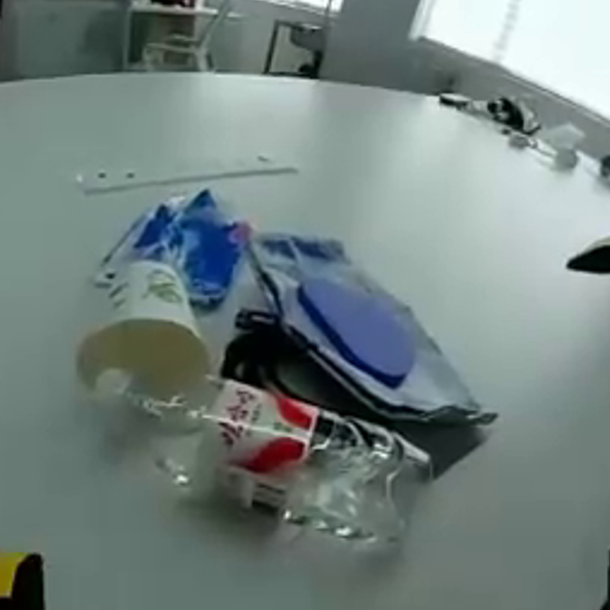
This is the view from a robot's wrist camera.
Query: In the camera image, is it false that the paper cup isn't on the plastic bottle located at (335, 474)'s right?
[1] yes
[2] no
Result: 2
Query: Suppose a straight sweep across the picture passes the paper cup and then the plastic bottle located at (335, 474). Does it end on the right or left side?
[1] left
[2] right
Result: 2
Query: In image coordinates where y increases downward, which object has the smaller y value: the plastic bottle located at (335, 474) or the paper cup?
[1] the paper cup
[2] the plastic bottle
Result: 1
